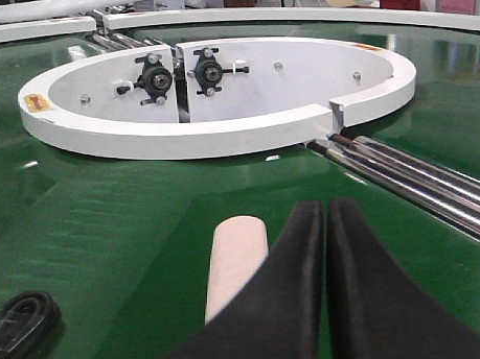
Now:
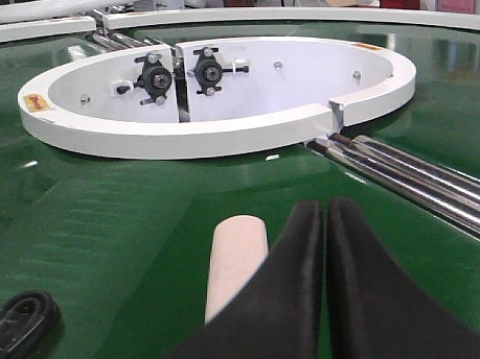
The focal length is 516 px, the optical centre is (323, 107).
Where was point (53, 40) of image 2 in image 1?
[53, 40]
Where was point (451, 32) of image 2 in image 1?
[451, 33]
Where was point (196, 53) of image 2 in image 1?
[196, 54]
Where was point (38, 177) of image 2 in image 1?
[38, 178]
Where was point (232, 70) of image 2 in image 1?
[232, 70]
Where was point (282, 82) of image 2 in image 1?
[282, 83]
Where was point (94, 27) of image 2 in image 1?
[94, 27]
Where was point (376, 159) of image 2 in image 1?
[376, 159]
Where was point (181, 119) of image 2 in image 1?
[181, 119]
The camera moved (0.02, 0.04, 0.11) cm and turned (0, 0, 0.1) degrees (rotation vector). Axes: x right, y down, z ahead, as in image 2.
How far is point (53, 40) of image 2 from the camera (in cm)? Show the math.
In image 1: (53, 40)
Lens distortion: small
Corrected for the turn = (53, 40) rotated by (0, 0, -0.1) degrees = (53, 40)
Parallax in x = 53 - 53 = 0 px, too small to triangulate
Depth by eye ≈ 137.1 cm
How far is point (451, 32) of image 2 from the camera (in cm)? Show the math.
In image 1: (451, 33)
Lens distortion: small
Corrected for the turn = (451, 33) rotated by (0, 0, -0.1) degrees = (451, 33)
Parallax in y = 33 - 32 = 1 px, too small to triangulate
Depth by eye ≈ 143.1 cm
